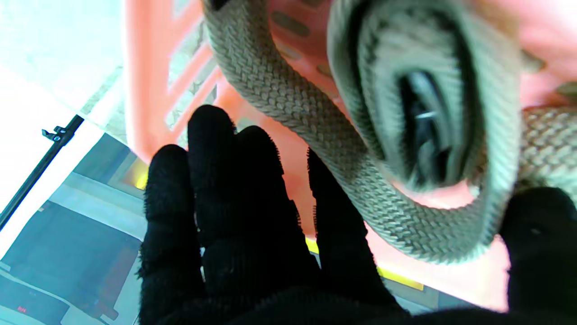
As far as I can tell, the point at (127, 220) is 509 mm from the camera.
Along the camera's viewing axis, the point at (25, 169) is 524 mm out.
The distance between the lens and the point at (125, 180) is 556 mm.
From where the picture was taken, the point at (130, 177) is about 559 mm away.
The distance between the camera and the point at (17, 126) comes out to 536 mm.
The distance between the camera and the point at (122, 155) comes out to 589 mm.
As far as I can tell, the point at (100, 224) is 511 mm from the camera.
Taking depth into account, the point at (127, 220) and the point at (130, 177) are 102 mm apart.
